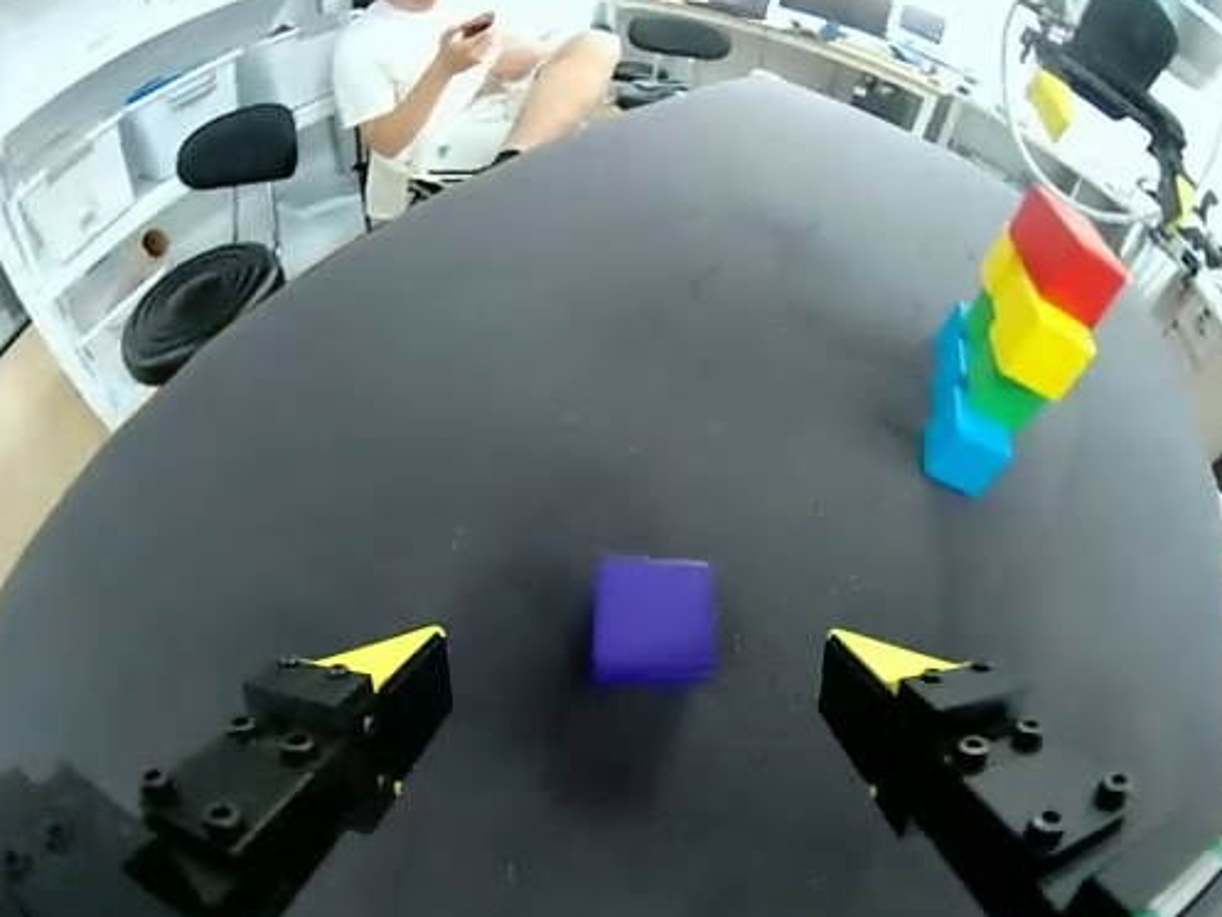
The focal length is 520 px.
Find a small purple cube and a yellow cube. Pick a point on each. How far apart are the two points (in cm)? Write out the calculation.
Small purple cube: at (655, 635), depth ≈ 12.4 cm
Yellow cube: at (1043, 345), depth ≈ 14.0 cm
Offset in the image plane ≈ 16.4 cm
Depth offset = 14.0 - 12.4 = 1.6 cm
Total distance = √(offset in the image plane² + depth offset²) = √(16.4² + 1.6²) = 16.5 cm
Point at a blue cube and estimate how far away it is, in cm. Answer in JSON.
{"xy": [967, 448], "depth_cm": 18.2}
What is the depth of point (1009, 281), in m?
0.167
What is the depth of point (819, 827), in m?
0.118
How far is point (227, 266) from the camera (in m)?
0.620
